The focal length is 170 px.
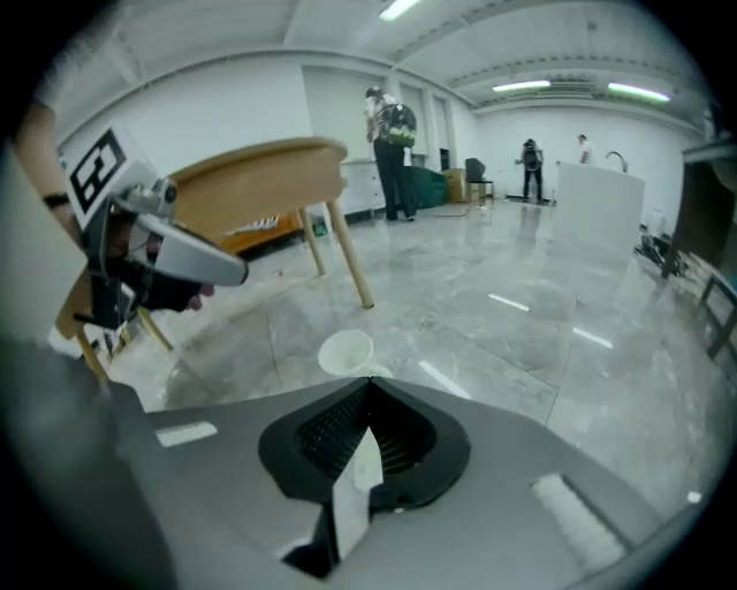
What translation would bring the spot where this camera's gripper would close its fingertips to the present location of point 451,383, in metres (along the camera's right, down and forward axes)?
(0.155, 0.114, 0.181)

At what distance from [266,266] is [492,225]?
1837 mm

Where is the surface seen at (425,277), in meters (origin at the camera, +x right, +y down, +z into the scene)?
(0.202, -0.063, 0.643)

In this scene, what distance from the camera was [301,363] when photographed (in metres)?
0.39

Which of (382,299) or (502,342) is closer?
(502,342)

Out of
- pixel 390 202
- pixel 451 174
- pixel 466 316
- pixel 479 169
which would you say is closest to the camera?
pixel 466 316

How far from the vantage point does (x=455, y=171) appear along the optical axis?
2.67 m

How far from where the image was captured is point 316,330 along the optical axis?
0.48m

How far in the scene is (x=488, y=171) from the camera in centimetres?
363.8

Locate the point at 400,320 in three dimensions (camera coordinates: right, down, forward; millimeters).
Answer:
(75, 74, 463)

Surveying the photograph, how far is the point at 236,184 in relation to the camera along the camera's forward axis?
23.6 centimetres

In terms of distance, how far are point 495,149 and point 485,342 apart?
5.64 meters

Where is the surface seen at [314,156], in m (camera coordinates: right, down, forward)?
(-0.117, -0.281, 0.291)

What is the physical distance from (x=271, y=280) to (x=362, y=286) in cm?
68.9

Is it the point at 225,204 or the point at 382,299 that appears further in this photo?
the point at 382,299

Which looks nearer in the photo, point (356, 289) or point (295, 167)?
point (295, 167)

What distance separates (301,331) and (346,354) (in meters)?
0.22

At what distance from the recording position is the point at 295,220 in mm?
1530

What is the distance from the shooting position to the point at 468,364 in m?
0.31

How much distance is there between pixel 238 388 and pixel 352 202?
214.2 centimetres

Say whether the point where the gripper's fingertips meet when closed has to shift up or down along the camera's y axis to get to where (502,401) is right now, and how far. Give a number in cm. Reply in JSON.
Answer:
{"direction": "down", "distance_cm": 13.3}

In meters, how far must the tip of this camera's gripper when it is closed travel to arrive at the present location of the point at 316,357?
0.33

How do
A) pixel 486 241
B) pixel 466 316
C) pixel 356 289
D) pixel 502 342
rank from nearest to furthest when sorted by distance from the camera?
1. pixel 502 342
2. pixel 466 316
3. pixel 356 289
4. pixel 486 241

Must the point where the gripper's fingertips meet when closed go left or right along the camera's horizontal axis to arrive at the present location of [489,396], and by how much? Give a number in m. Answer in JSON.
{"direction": "right", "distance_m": 0.213}

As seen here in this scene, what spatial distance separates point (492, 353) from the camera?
0.32 metres

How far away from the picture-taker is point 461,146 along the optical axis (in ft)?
10.33

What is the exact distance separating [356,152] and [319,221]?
4.333ft
